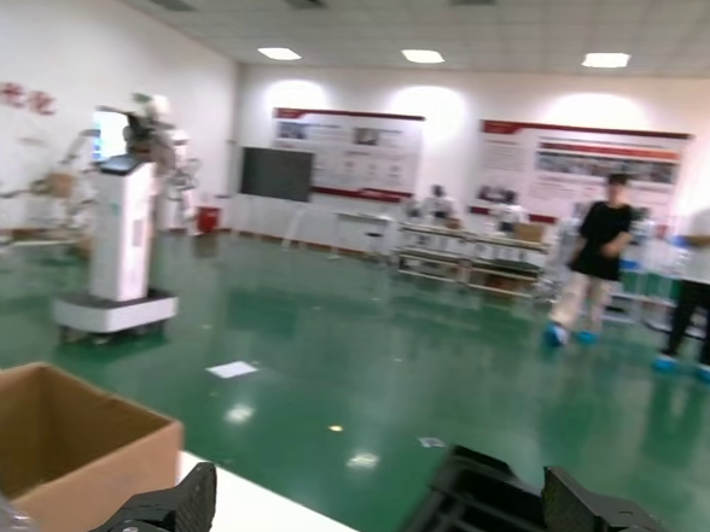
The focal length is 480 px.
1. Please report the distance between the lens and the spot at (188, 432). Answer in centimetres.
roughly 209 centimetres
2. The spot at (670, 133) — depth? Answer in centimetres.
roughly 585 centimetres
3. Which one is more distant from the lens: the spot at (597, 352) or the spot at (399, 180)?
the spot at (399, 180)
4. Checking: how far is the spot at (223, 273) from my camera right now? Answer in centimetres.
roughly 543 centimetres
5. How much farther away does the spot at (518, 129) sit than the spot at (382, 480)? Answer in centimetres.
roughly 451 centimetres
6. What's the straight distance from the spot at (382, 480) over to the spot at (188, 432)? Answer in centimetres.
roughly 88 centimetres
